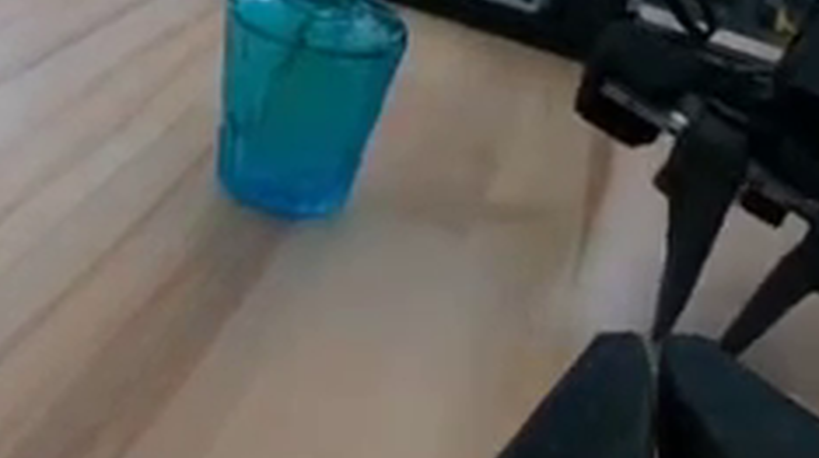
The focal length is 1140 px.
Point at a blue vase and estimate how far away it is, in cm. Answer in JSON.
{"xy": [313, 33], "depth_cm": 41.0}
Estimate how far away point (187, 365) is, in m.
0.354
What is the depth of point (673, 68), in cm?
44.8
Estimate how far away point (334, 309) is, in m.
0.404
